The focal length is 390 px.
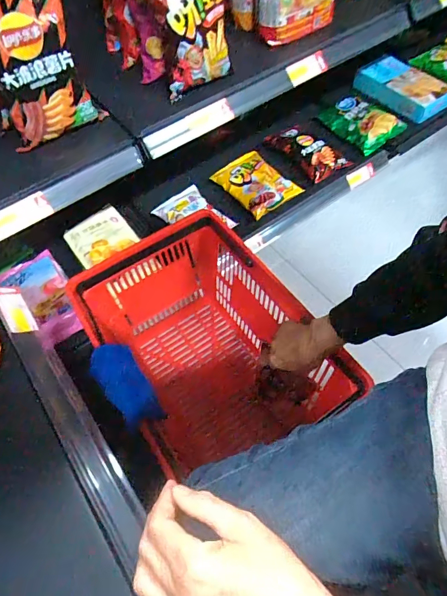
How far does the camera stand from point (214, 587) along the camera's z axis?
0.256 metres

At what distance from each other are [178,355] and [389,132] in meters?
0.825

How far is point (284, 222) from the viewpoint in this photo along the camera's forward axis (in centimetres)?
97.6

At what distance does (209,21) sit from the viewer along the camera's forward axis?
0.644 meters

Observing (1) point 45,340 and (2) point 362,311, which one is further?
(1) point 45,340

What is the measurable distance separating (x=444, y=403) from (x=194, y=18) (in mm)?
658

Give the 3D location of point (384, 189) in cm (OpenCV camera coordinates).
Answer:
(44.8, -30.2, 108.9)

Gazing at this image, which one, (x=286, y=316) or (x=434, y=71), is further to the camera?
(x=434, y=71)

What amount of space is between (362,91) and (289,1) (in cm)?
47.9

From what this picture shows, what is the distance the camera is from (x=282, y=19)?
759mm

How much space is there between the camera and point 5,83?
57.4 centimetres

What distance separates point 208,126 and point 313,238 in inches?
17.02

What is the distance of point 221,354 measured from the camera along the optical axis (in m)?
0.881

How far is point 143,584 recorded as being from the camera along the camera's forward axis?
289 mm

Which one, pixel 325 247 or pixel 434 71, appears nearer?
pixel 325 247

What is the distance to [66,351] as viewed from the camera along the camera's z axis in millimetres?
821

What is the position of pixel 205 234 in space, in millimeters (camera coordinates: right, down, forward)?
(-36, -129, 804)

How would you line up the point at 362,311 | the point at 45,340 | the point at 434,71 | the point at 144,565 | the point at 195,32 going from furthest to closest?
the point at 434,71
the point at 45,340
the point at 195,32
the point at 362,311
the point at 144,565

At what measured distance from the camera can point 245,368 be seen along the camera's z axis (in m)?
0.862

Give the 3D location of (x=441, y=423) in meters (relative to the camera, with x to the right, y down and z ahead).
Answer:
(0.225, 0.130, 0.405)

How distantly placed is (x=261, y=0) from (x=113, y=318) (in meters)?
0.671

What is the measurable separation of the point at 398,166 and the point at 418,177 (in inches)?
3.29

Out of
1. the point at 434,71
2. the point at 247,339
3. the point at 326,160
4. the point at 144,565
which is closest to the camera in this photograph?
the point at 144,565
